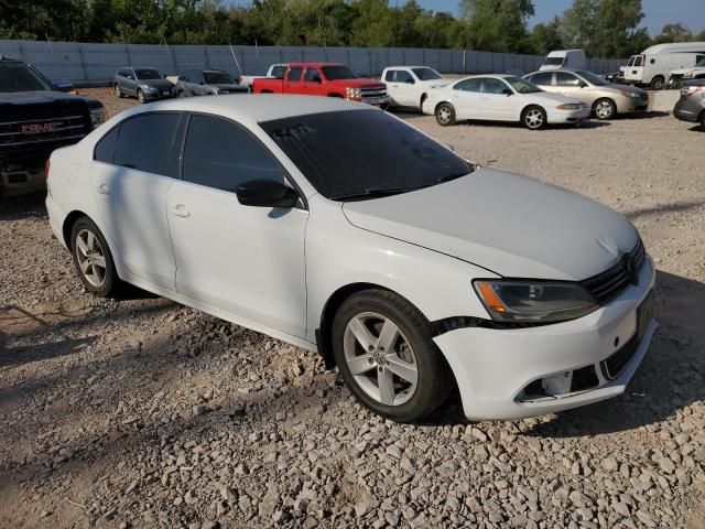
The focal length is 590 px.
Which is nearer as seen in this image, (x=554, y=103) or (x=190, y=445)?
(x=190, y=445)

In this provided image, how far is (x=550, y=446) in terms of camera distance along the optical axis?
9.39 ft

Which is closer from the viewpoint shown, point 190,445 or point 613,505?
point 613,505

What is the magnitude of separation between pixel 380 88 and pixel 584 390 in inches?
654

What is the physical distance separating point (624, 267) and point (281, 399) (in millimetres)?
1954

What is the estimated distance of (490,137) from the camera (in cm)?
1389

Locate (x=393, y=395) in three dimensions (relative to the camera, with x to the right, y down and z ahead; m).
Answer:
(0.21, 0.67, 3.01)

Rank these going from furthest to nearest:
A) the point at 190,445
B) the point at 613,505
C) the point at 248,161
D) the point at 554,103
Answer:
the point at 554,103
the point at 248,161
the point at 190,445
the point at 613,505

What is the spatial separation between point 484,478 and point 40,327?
3326mm

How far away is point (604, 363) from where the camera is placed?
2689mm

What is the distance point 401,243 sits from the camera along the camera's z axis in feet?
9.16

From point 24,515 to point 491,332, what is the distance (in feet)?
7.13

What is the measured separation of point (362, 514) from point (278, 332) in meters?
1.24

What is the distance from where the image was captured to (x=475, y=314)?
2580 mm

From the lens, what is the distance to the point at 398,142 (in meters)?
3.91

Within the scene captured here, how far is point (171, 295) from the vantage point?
407 centimetres

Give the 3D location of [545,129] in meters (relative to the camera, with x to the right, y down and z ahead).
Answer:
(4.99, -3.48, 15.16)

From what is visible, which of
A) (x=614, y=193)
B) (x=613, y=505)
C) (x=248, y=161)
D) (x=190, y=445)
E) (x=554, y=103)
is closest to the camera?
(x=613, y=505)

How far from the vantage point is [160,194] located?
3.82 metres

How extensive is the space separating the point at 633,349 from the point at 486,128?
13561mm

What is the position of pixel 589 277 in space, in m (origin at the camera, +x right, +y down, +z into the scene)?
(1.09, 0.06, 2.70)

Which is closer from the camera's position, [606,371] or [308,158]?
[606,371]

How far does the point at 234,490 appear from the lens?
104 inches
